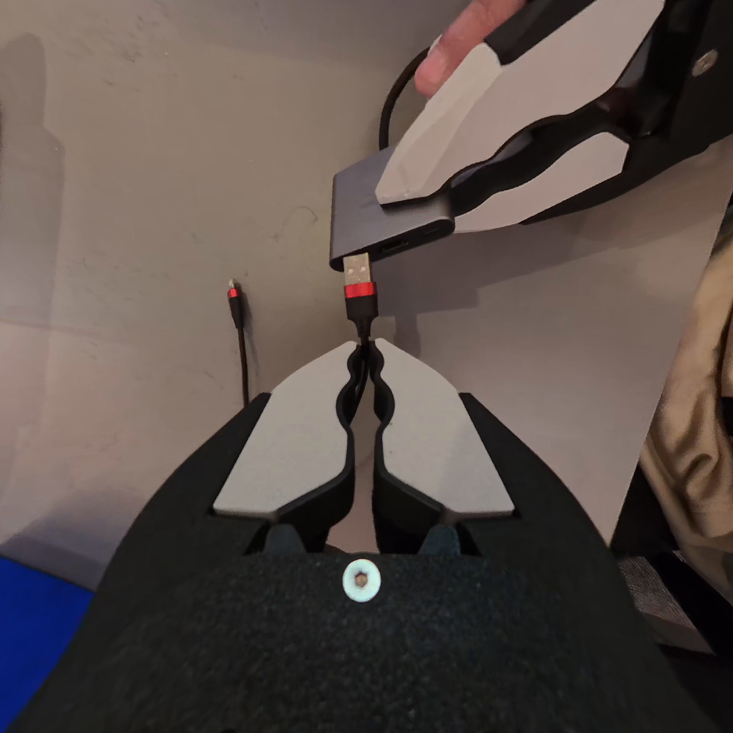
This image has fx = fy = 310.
Does the spot at <79, 20> fall at a range of less than 20 in from the camera? Reply YES or NO.
Answer: YES
How far away does the spot at <155, 151> sit from the point where this was shot? (Unit: inches) Digits only.
Answer: 8.4
Along the viewing direction, how far away is the spot at <657, 2>? (Unit: inches) Digits only.
Answer: 3.2
